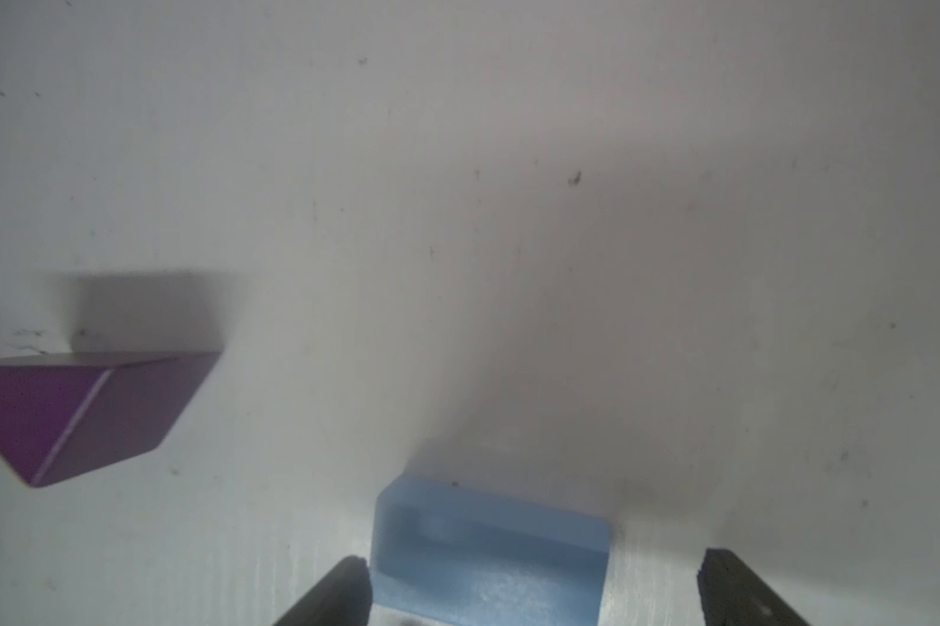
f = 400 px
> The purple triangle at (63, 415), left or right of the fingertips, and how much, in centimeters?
Something like 10.2 centimetres left.
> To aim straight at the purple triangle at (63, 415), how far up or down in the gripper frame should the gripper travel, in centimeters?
Shift 3.2 centimetres up to line up.
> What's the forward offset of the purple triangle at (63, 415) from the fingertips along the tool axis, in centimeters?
1.0 centimetres in the pointing direction.
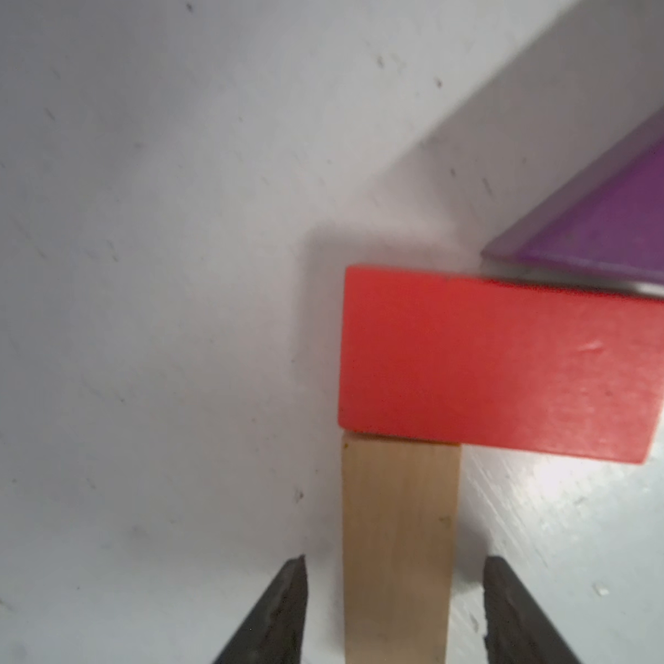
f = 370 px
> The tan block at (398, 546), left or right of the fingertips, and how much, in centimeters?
Something like 0.7 centimetres right.
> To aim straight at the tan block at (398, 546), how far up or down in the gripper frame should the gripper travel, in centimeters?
Shift 1.4 centimetres up to line up.
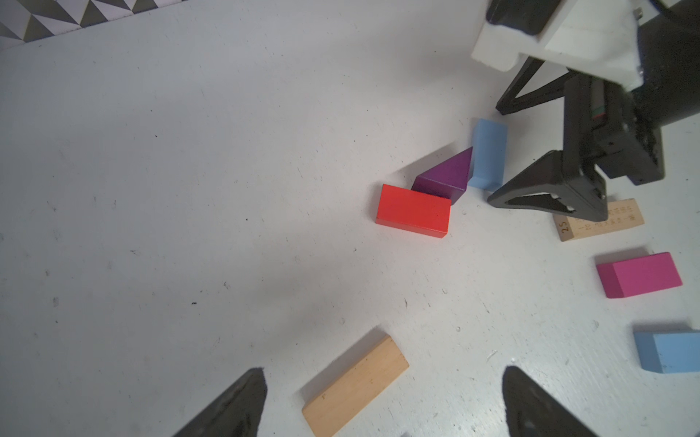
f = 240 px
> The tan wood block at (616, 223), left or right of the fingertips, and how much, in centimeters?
Something like 22.8 centimetres right.
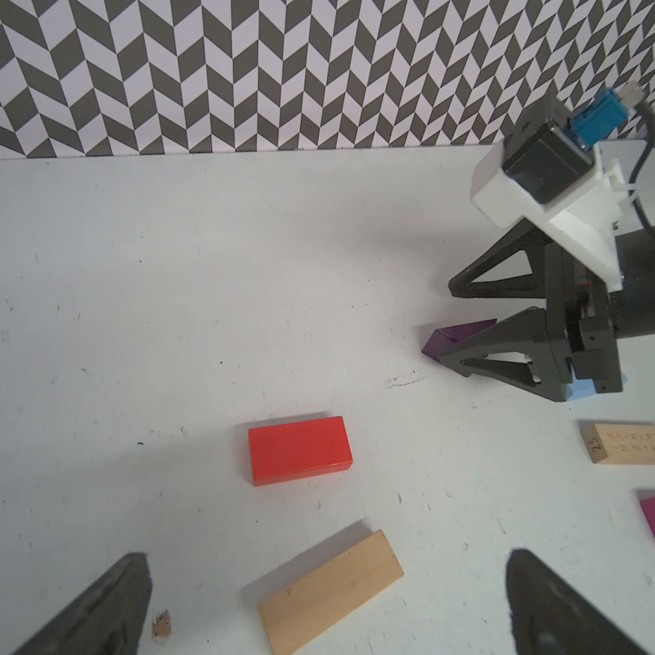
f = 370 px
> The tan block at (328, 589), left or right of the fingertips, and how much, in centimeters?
Something like 1.5 centimetres right.
